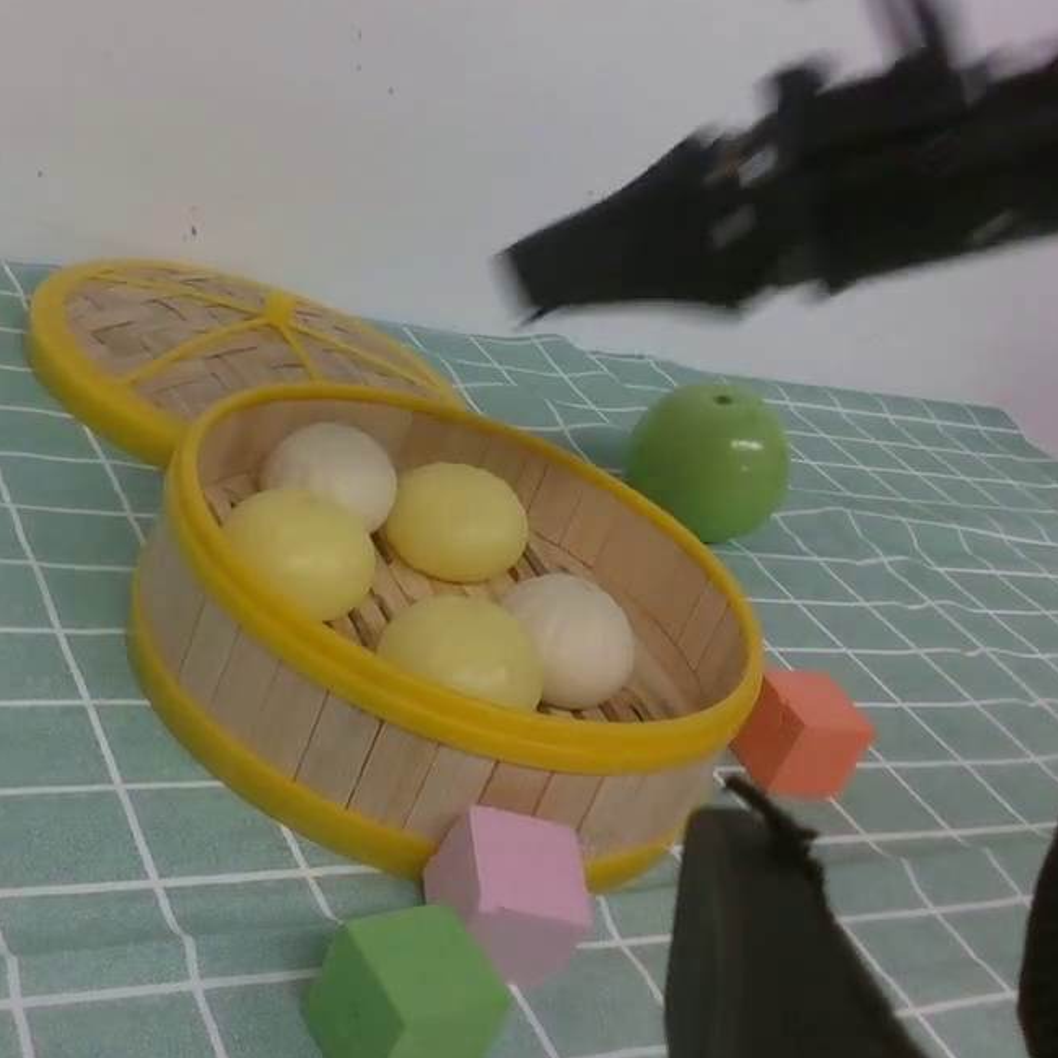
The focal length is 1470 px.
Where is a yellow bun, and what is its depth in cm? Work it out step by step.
Pixel: (295, 534)
Edges: (255, 495), (361, 601)
Size in pixels = sqrt((361 - 255)^2 + (601 - 495)^2) = 150 px
True size ≈ 5.1 cm
Depth = focal length * true size / size in pixels = 1470 * 5.1 / 150 = 50.0 cm
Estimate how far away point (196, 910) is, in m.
0.412
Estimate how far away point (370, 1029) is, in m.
0.363
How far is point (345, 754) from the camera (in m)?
0.441
